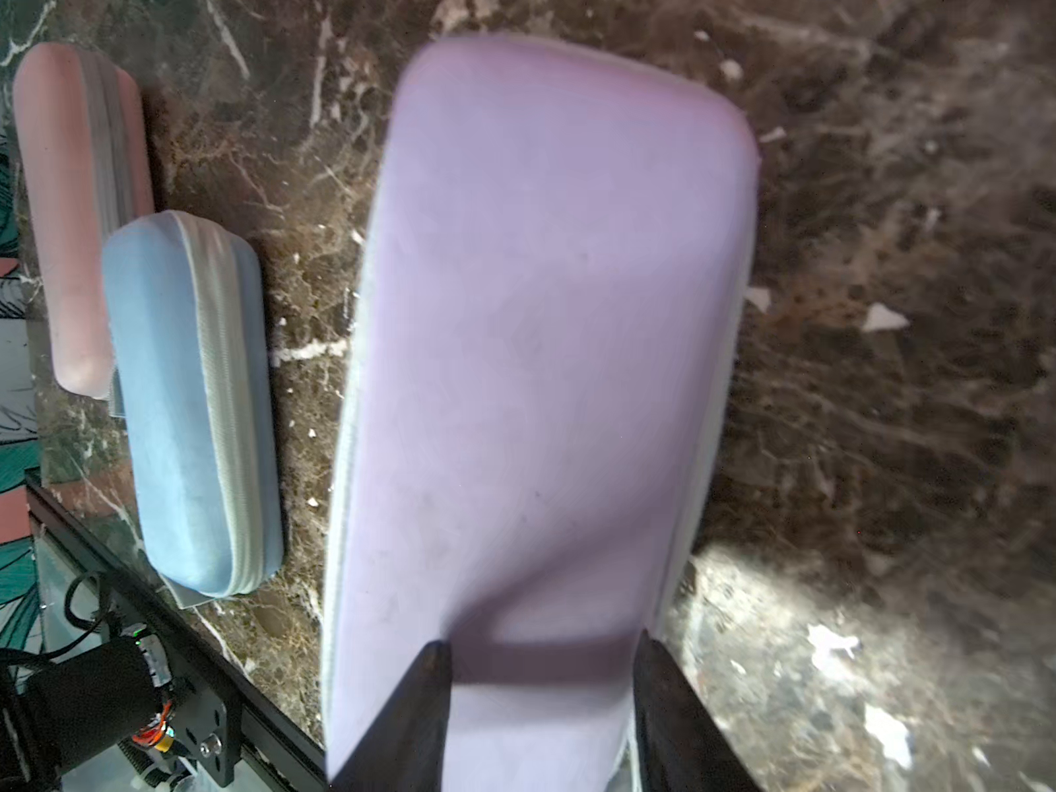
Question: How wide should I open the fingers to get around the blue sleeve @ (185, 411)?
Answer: 2.7 inches

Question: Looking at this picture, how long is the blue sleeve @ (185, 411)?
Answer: 6.7 inches

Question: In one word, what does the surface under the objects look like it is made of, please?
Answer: Marble

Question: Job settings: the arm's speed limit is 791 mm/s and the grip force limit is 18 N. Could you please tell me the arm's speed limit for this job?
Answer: 791 mm/s

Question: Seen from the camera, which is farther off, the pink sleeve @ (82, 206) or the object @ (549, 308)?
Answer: the pink sleeve

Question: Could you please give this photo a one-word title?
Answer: Cases

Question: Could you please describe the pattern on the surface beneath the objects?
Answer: It is mottled dark brown with pale, irregular veins and white flecks.

